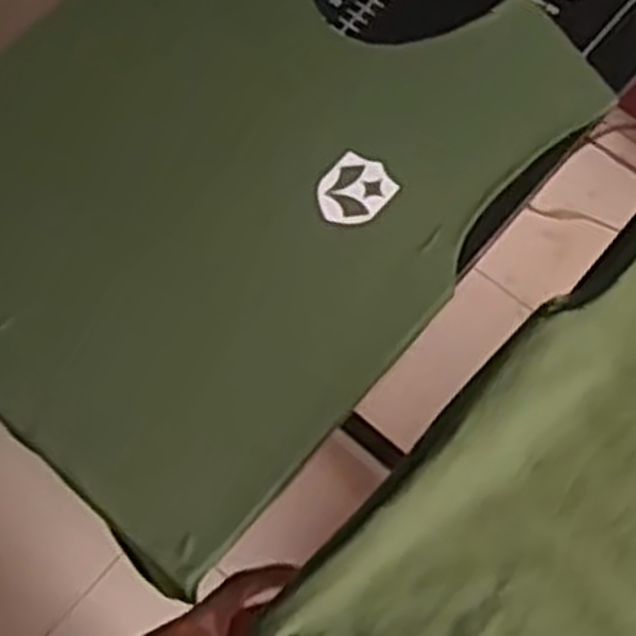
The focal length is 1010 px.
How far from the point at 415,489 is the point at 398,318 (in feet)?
0.41

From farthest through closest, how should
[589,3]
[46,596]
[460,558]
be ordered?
[46,596]
[589,3]
[460,558]

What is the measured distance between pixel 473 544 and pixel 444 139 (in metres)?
0.30

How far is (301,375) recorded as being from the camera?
0.71 metres

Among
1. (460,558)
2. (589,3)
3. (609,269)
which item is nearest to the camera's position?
(460,558)

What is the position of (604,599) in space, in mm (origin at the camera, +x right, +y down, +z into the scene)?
(174, 170, 617)

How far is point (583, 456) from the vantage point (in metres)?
0.65

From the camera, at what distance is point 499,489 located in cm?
64.3

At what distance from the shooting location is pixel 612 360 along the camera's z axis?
0.66m

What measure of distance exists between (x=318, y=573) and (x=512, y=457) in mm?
142

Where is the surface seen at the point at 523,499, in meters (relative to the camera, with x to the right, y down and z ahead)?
(0.131, 0.115, 0.642)

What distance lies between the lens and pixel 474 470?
0.65 meters

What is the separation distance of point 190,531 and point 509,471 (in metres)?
0.21

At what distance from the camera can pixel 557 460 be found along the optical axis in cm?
65.0

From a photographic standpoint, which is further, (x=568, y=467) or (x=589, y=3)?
(x=589, y=3)

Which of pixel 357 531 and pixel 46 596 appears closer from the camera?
pixel 357 531

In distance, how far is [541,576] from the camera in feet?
2.05

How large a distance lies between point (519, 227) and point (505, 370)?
109.2 cm

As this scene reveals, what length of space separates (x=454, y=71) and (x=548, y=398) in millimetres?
278

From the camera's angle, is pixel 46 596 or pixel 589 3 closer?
pixel 589 3

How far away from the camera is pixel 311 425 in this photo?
0.69 meters

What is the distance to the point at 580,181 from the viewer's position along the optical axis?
178.2 centimetres

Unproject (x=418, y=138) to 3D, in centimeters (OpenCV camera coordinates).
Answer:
(7.7, -13.7, 76.4)
